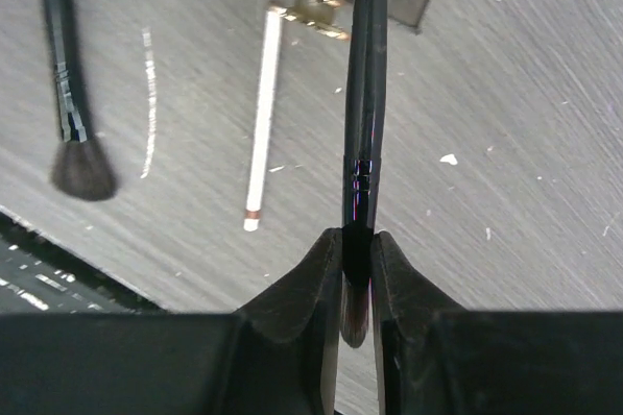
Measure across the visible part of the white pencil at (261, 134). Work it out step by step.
Real size ~ 12.8 cm
Opposite edges: (250, 231), (276, 5)
Size in pixels = sqrt((276 - 250)**2 + (231 - 5)**2) = 227 px
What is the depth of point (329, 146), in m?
0.264
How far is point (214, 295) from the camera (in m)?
0.285
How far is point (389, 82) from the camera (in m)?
0.257
